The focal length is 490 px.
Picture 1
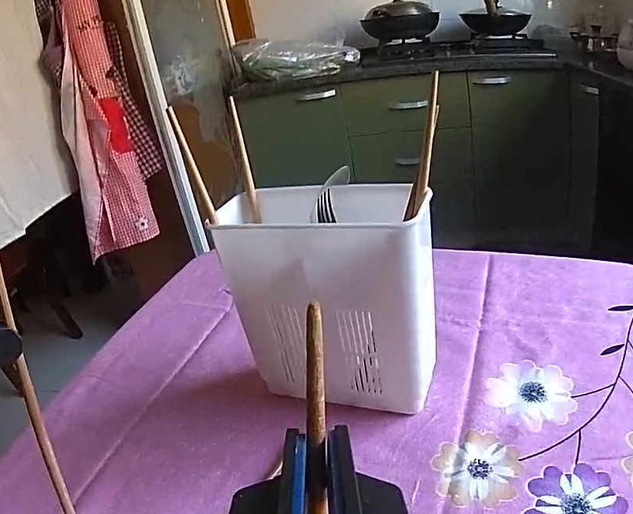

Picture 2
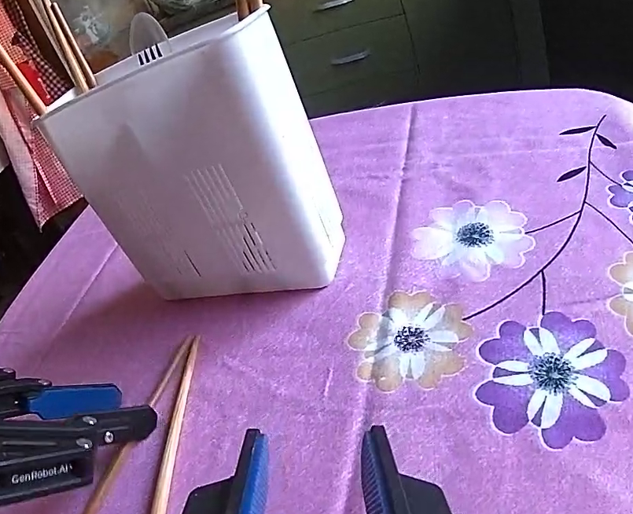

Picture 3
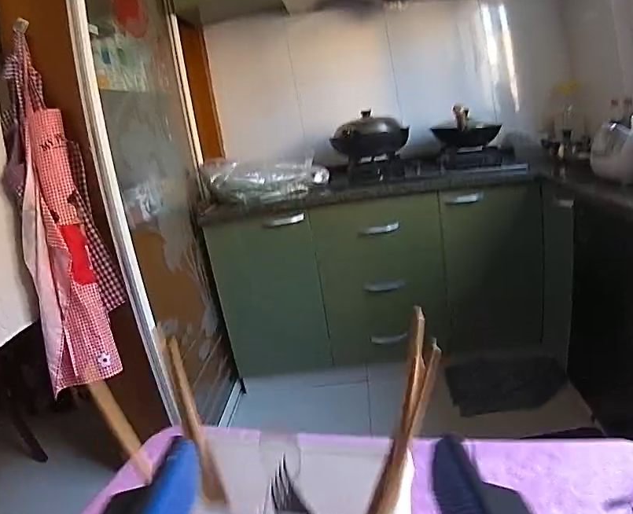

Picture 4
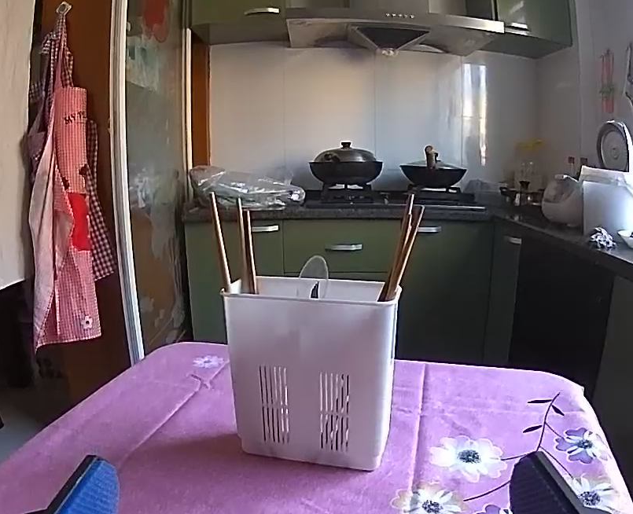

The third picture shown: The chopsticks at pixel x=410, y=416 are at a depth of 23.0cm.
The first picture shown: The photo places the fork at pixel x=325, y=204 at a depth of 32.6cm.
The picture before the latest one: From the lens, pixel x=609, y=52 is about 164.4cm away.
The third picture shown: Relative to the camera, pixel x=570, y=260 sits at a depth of 147.5cm.
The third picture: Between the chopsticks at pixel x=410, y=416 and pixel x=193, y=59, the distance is 206.5cm.
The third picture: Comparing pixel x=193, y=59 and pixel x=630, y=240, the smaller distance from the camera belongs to pixel x=630, y=240.
